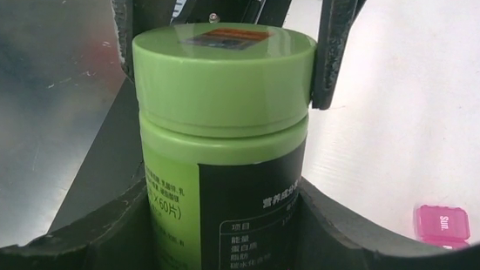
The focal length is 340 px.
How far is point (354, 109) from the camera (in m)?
0.373
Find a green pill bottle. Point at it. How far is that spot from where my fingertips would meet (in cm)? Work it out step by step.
Where the fingertips would meet: pixel (223, 178), depth: about 14.9 cm
Green pill bottle: pixel (224, 89), depth: about 7.5 cm
Ahead = object depth - fingertip depth = 7.5 - 14.9 = -7.4 cm
Right of the fingertips: about 0.1 cm
Down from the fingertips: about -2.8 cm
Distance = sqrt(ahead^2 + right^2 + down^2) = sqrt((-7.4)^2 + 0.1^2 + (-2.8)^2) = 7.9 cm
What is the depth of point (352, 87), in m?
0.383
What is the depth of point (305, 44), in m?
0.088
